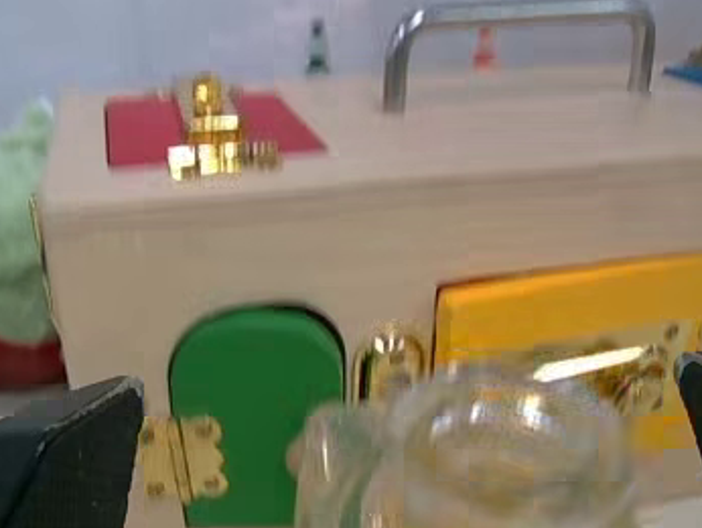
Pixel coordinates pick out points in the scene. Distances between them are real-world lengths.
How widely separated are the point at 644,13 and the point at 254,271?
0.548ft

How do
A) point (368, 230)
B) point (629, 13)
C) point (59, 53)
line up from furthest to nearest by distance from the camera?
1. point (59, 53)
2. point (629, 13)
3. point (368, 230)

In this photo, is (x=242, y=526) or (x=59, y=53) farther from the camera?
(x=59, y=53)

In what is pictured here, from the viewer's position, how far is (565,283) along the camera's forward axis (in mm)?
230

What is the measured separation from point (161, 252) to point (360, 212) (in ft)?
0.174

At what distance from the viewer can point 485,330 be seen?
0.741 feet

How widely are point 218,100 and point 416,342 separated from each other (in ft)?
0.328

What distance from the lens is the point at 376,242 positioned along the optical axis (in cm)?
21.9

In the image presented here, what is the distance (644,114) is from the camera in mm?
272

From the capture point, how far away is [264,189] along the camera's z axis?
0.205m

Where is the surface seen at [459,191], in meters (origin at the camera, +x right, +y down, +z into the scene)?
(0.029, -0.019, 0.220)

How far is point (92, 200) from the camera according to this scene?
195mm

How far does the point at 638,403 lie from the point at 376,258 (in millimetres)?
101

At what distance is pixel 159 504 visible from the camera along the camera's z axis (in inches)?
8.93

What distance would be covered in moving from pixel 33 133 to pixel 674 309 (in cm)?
28.5

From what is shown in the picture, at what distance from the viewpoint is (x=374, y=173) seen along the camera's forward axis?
8.44 inches

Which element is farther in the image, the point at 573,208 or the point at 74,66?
the point at 74,66

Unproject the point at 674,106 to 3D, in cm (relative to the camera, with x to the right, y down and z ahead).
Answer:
(11.2, -5.4, 28.3)

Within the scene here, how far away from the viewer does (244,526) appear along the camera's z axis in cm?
23.5

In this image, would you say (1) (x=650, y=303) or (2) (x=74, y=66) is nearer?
(1) (x=650, y=303)

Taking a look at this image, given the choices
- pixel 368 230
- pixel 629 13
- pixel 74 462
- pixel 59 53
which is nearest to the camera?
pixel 74 462

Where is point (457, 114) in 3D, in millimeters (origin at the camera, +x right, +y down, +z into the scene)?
(35, -49, 269)

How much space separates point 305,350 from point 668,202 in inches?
4.58
